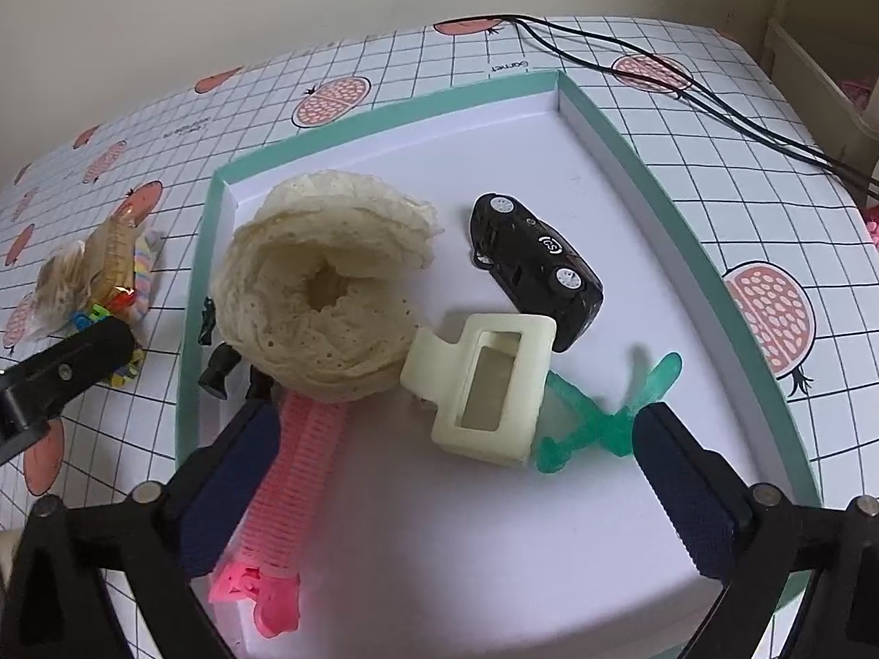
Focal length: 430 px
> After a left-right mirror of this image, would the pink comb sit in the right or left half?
right
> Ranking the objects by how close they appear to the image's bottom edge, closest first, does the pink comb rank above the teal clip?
yes
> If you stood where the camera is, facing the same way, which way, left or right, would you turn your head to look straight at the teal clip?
right
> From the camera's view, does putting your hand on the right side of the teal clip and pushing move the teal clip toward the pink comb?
yes
